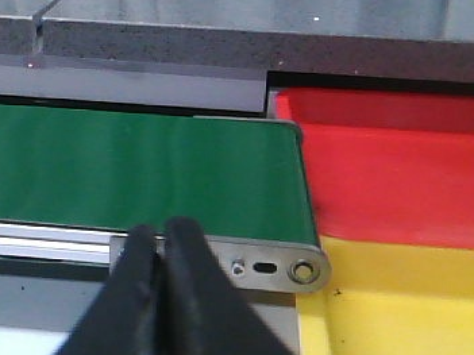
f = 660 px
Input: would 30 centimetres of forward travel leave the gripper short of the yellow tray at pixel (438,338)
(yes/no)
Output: no
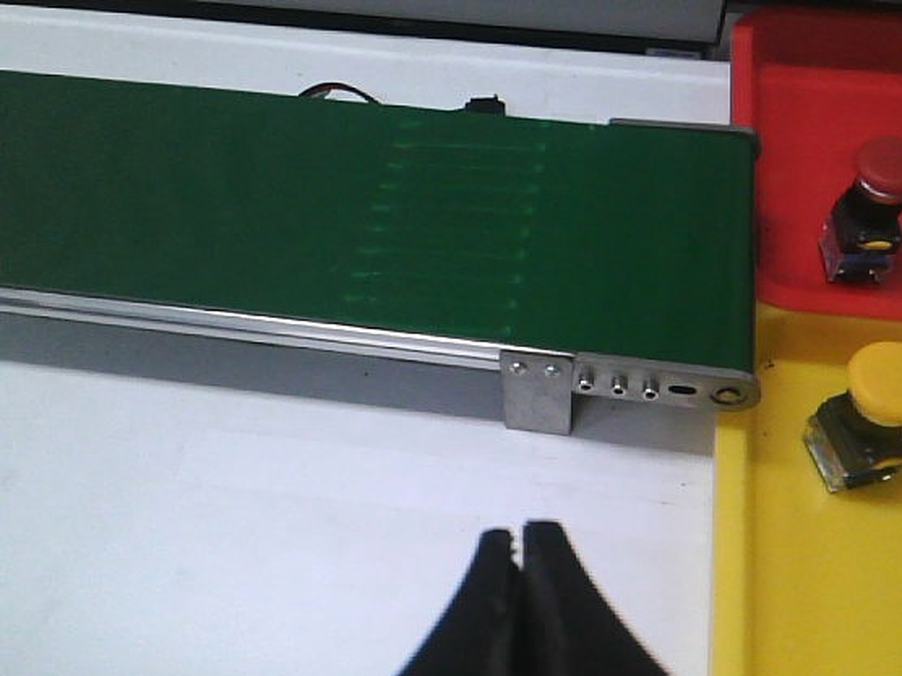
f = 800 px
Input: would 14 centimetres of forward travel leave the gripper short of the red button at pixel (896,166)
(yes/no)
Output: yes
